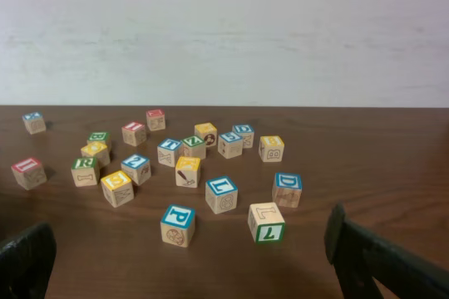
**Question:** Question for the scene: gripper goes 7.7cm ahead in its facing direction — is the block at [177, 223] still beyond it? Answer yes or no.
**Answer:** yes

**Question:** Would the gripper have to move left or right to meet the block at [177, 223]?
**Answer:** left

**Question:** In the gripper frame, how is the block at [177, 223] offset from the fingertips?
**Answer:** left by 1.3cm, down by 11.7cm, forward by 15.1cm

